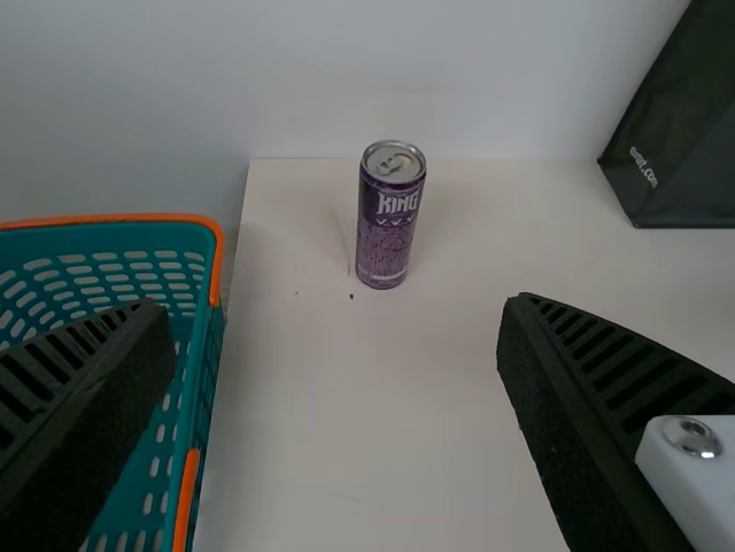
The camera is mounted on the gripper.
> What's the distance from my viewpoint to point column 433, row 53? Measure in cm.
49.9 cm
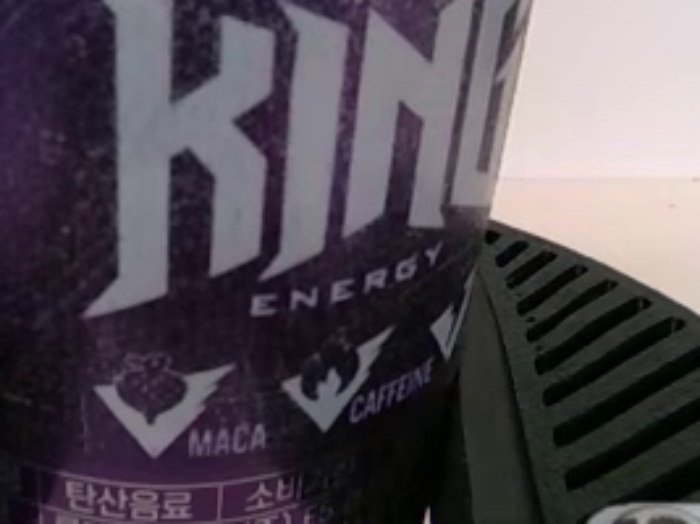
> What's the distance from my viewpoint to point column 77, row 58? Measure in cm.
6.3 cm
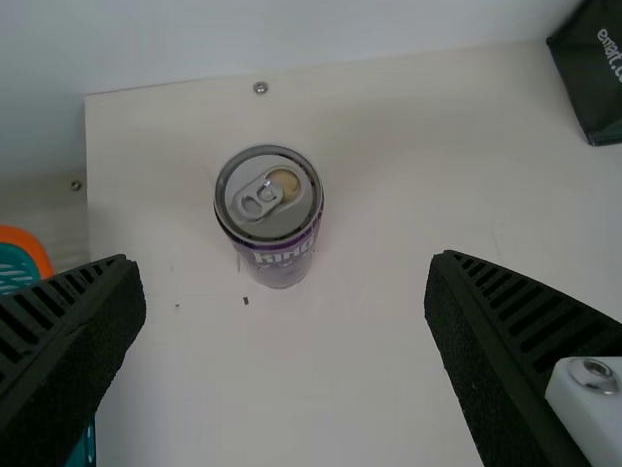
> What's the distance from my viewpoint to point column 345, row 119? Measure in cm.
37.9 cm
